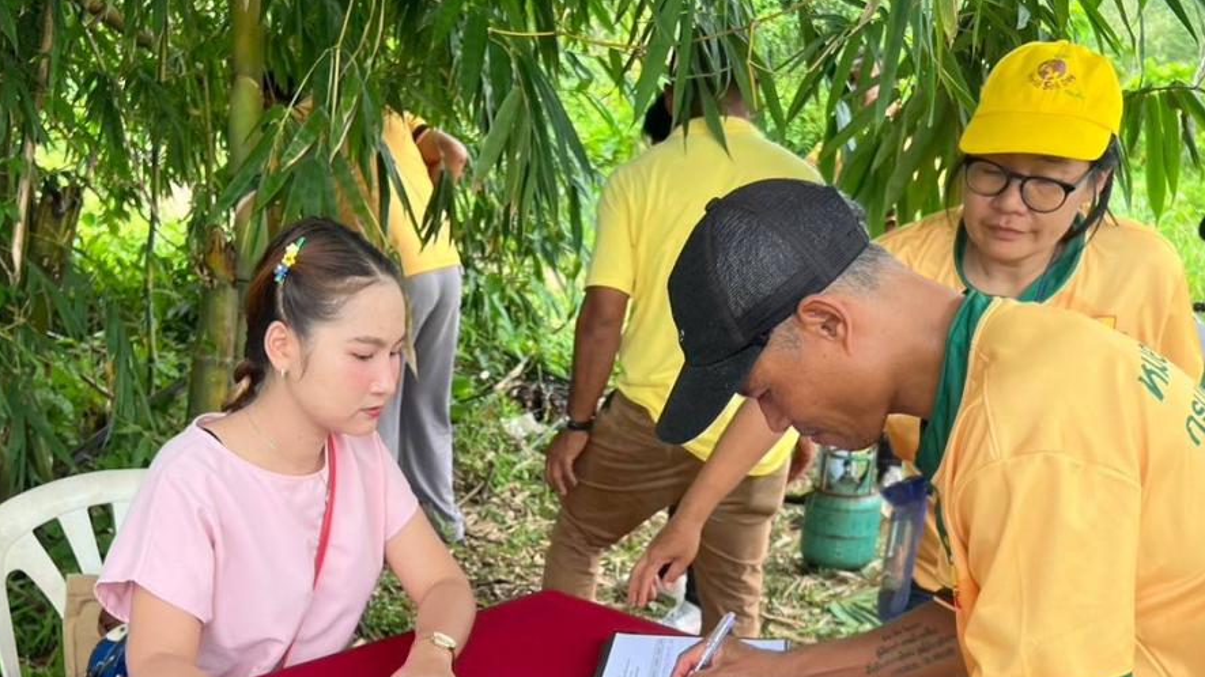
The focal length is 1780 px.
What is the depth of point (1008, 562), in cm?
128.0
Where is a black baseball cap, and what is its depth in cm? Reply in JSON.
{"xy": [747, 284], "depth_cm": 135.6}
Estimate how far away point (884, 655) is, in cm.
177.8
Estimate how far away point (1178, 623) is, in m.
1.358
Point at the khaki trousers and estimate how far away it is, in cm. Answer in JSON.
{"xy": [648, 492], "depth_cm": 288.3}
